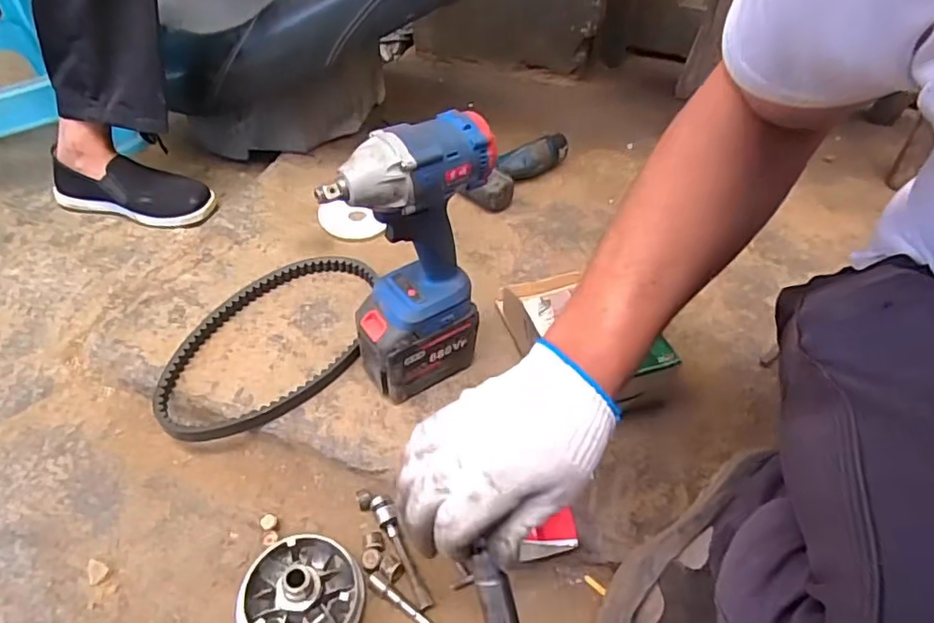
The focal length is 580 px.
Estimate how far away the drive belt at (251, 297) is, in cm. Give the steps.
Edges: (158, 423), (378, 276)
Physical span ≈ 30.2 cm
Span in pixels = √((378 − 158)² + (423 − 276)²) = 265 px
Distance from the camera = focal length × physical span / span in pixels = 580 × 30.2 / 265 = 66.1 cm
